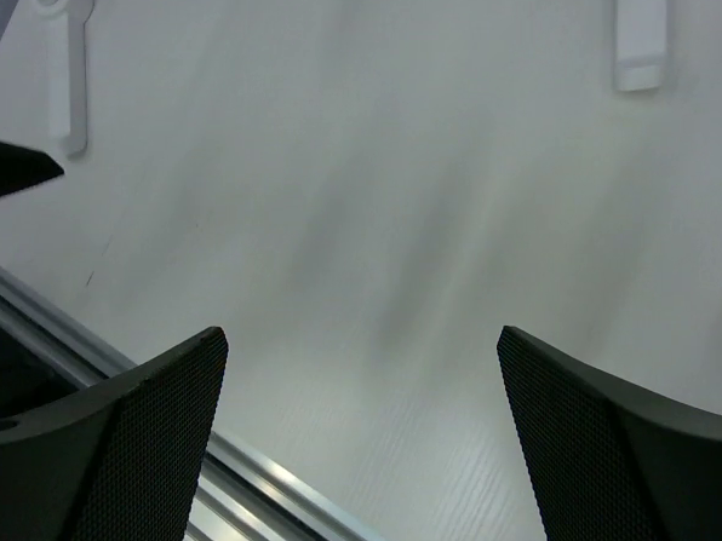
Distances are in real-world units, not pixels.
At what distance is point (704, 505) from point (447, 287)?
0.288m

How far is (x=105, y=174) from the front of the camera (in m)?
0.473

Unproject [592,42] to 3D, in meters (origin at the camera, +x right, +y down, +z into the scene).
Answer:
(0.167, -0.164, 0.338)

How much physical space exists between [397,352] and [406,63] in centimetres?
23.1

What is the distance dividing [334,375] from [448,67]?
10.09 inches

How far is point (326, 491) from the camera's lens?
35.4cm

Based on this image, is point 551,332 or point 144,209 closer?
point 551,332

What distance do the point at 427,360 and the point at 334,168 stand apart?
0.558 ft

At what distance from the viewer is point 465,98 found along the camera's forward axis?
1.190 ft

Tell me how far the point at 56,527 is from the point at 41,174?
175 millimetres

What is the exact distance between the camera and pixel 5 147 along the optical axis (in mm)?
187

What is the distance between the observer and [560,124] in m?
0.337

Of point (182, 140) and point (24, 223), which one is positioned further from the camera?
point (24, 223)

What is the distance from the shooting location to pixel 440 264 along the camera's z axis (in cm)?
35.0

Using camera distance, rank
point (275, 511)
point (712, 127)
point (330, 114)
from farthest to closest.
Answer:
point (330, 114) > point (275, 511) > point (712, 127)

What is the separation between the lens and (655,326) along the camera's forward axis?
299 mm

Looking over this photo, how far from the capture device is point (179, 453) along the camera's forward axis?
0.113 meters

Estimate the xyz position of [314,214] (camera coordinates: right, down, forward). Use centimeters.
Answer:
(-3.8, -4.6, 39.1)

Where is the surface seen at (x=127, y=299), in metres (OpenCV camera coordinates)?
(-0.217, 0.027, 0.442)

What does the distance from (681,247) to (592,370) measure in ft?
0.827

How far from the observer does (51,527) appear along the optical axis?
69 millimetres

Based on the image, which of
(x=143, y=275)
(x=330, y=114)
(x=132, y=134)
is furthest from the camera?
(x=132, y=134)

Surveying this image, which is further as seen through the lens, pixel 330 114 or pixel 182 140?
pixel 182 140
